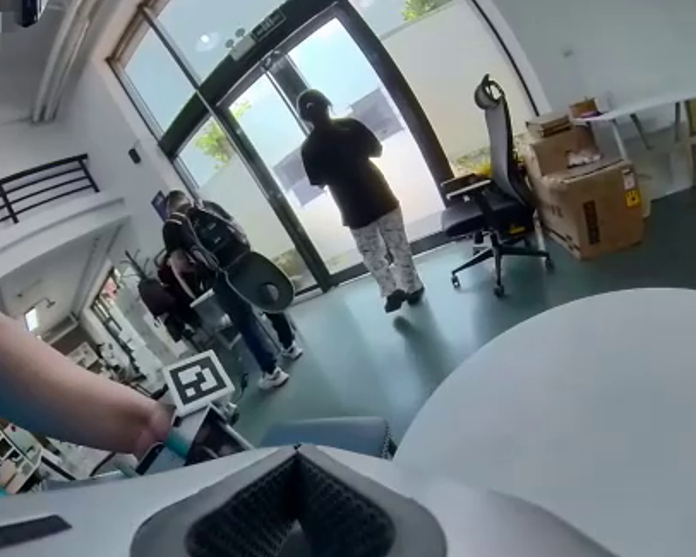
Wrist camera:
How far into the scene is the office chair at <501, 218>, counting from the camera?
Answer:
Around 1.44 m.
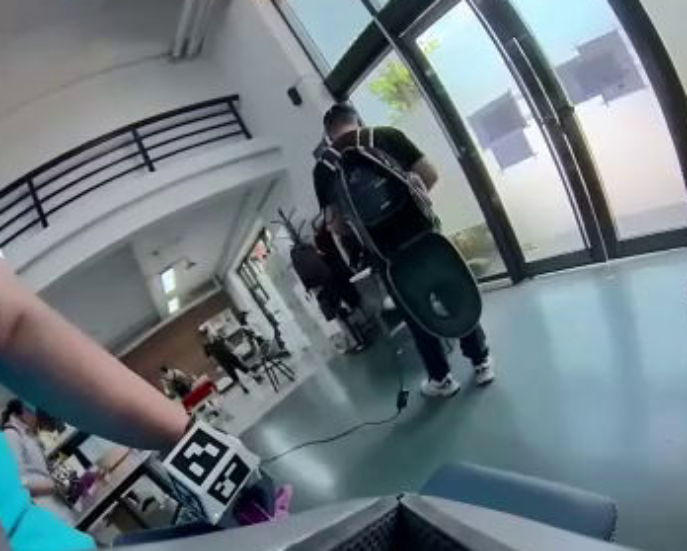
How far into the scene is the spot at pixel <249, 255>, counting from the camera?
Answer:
Around 6.50 m.
